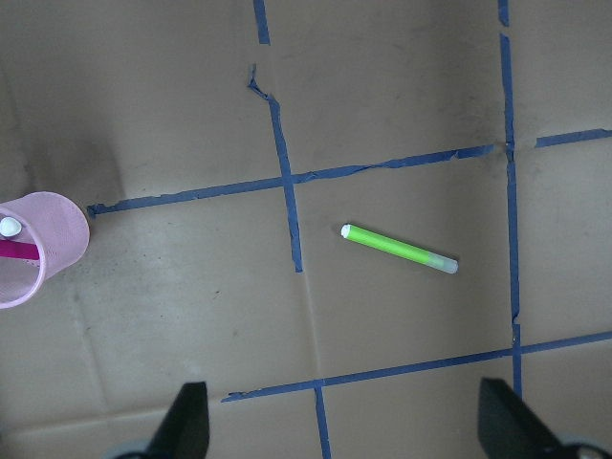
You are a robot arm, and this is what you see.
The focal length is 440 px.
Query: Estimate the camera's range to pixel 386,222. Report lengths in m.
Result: 0.478
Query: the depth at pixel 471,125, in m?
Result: 0.461
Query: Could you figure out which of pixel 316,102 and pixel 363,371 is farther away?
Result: pixel 363,371
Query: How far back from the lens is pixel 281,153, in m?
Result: 0.456
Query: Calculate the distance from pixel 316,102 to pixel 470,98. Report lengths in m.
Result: 0.160
